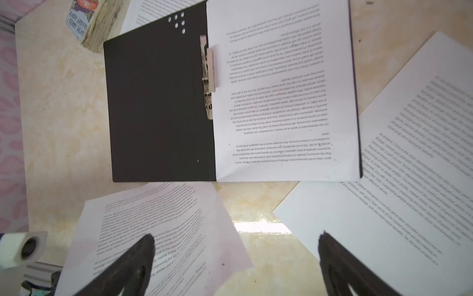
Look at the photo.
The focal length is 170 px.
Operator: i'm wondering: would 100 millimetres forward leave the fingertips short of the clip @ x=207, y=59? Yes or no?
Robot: Yes.
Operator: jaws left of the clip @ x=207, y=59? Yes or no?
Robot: No.
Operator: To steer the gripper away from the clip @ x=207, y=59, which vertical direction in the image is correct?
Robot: Down.
